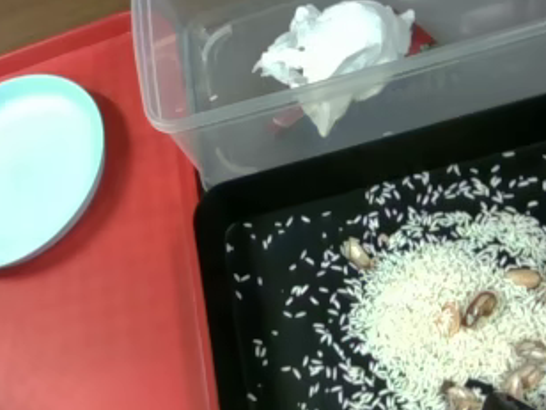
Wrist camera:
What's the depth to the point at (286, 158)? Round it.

0.41 meters

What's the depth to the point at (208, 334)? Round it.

0.35 meters

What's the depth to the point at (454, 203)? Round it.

0.39 meters

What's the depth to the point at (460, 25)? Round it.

0.44 meters

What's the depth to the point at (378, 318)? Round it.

0.36 meters

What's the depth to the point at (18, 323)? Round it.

0.41 meters

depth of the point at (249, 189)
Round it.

0.39 meters

